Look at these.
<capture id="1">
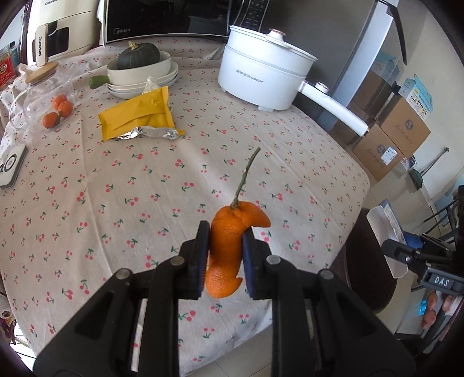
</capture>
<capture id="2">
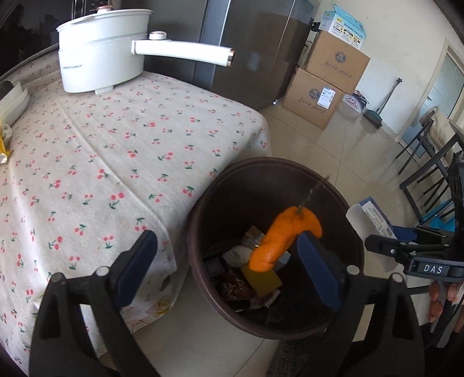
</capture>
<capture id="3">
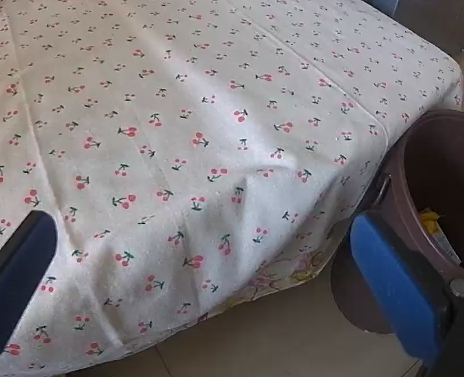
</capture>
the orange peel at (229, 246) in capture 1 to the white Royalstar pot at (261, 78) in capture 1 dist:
0.361 m
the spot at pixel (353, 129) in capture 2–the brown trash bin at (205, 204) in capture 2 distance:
1.635 m
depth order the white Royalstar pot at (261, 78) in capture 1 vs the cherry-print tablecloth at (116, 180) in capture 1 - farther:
the white Royalstar pot
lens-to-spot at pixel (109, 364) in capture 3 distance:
0.458 m
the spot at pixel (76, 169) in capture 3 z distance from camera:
0.275 m
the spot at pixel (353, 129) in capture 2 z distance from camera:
1.297 m
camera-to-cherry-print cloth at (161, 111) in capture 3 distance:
0.326 m
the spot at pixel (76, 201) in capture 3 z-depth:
0.258 m
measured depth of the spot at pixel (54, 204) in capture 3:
0.252 m
